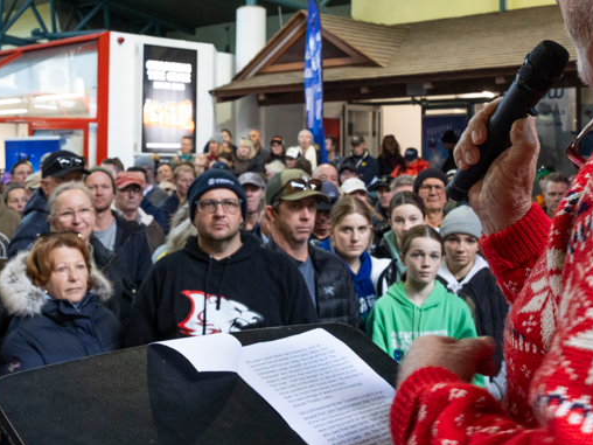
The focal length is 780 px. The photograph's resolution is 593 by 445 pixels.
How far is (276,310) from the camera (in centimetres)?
320

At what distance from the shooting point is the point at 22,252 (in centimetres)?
333

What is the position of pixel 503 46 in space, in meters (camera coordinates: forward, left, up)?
(10.67, -2.80, 2.42)

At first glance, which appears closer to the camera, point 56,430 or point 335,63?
point 56,430

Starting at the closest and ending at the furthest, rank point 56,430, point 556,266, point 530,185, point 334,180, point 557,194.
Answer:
1. point 556,266
2. point 56,430
3. point 530,185
4. point 557,194
5. point 334,180

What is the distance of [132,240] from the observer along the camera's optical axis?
5.10 metres

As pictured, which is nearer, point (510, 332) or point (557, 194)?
point (510, 332)

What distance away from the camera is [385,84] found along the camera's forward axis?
37.6ft

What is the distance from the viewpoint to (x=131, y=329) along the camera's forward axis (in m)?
3.22

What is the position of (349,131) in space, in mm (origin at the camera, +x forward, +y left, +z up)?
(13231, -884, 1566)

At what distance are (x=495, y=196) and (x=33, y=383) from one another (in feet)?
2.54

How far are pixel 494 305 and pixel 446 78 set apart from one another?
720cm

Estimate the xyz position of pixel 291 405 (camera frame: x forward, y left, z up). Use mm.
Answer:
(1112, 10, -249)

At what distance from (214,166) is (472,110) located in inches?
320

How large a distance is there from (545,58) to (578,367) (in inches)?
25.2

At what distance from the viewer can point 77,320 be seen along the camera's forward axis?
3.18 metres

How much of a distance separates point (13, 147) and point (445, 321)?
392 inches

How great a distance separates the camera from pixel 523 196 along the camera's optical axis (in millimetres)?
1292

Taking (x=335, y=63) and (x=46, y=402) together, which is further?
(x=335, y=63)

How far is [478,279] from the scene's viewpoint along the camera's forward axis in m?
4.14

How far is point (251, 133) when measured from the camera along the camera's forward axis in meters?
10.8

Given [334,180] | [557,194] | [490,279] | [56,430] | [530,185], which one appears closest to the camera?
[56,430]

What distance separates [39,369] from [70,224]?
118 inches
